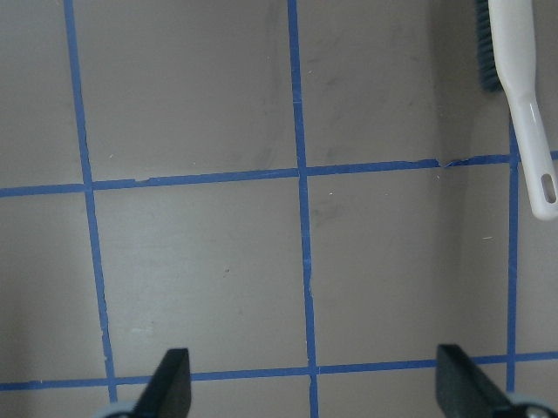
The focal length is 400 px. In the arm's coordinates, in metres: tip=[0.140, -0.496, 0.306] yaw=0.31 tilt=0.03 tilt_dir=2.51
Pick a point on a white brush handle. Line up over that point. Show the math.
White brush handle: at (512, 26)
Going straight down, the gripper lands at: (297, 242)
Gap right in the image ≈ 0.206 m
Gap up in the image ≈ 0.216 m
Image right, in the arm's axes = (cos(yaw), sin(yaw)) = (cos(0.31), sin(0.31)) = (0.952, 0.305)
Image up, in the arm's axes = (-sin(yaw), cos(yaw)) = (-0.305, 0.952)
Move = gap right × image right + gap up × image up = 0.206 × (0.952, 0.305) + 0.216 × (-0.305, 0.952) = (0.130, 0.268) m
Target = tip + move = (0.140, -0.496) + (0.130, 0.268) = (0.270, -0.228) m
Length of the move = √(0.130² + 0.268²) = 0.298 m
Already lined up (within 0.02 m)? 0.298 ≥ 0.02, so no
